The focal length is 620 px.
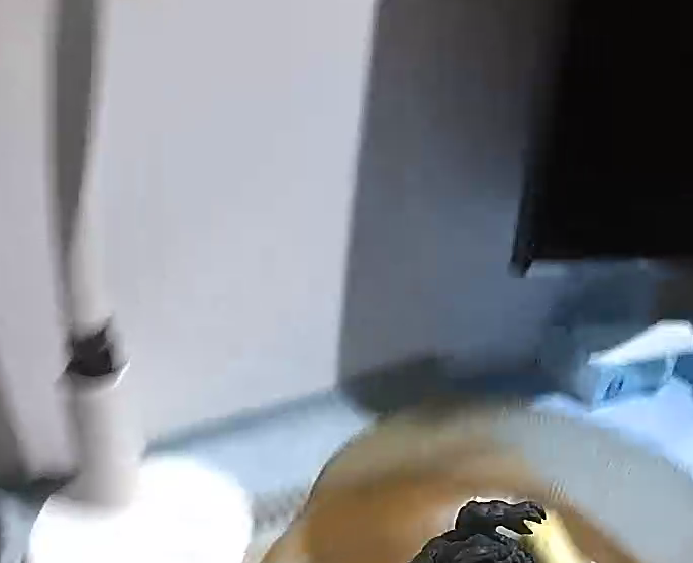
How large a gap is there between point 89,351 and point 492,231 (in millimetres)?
362

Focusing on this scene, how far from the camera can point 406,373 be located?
56.7 centimetres

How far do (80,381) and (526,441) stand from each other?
1.031ft

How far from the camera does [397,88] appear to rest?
46.7 centimetres

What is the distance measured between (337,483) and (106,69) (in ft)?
0.99

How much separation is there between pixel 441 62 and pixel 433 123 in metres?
0.05

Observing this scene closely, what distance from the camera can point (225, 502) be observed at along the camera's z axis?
39.9 cm

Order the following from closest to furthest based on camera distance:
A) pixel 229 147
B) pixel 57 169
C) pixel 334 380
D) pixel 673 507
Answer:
pixel 57 169
pixel 673 507
pixel 229 147
pixel 334 380

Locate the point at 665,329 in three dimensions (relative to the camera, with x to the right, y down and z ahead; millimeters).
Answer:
(330, 38, 589)

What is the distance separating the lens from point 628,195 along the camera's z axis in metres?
0.47

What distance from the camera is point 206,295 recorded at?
454 mm

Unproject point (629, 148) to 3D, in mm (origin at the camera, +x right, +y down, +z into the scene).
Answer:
(214, -114, 446)

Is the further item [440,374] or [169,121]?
[440,374]

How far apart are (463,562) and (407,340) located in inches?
17.20

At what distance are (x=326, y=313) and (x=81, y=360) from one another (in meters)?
0.21

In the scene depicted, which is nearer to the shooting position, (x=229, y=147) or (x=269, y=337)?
(x=229, y=147)

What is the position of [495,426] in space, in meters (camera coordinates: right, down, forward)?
(0.108, 0.103, 0.432)

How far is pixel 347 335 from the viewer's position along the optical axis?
0.52 metres

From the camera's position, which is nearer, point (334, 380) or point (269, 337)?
point (269, 337)

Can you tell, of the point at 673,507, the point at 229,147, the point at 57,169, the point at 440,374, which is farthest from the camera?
the point at 440,374

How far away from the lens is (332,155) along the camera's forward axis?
0.46 meters

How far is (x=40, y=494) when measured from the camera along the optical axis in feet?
1.35

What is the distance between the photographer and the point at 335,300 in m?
0.51
